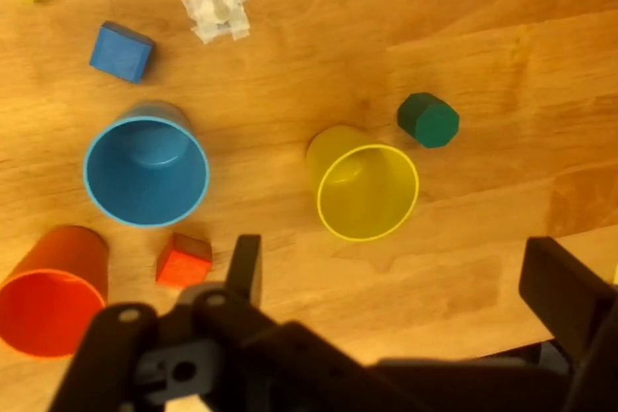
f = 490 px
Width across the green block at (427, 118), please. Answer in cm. 3.6cm.
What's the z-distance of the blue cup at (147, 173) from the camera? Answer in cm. 38.8cm.
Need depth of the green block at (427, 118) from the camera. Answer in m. 0.392m.
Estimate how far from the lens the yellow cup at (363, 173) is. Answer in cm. 43.4cm.
